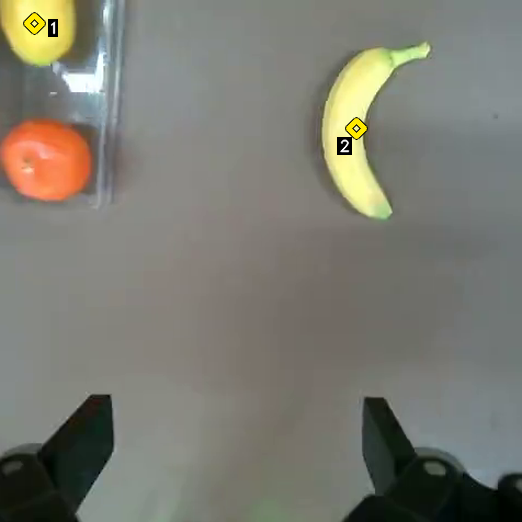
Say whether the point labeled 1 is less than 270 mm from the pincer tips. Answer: Nope.
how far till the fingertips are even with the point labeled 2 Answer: 282 mm.
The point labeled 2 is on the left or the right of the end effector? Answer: Right.
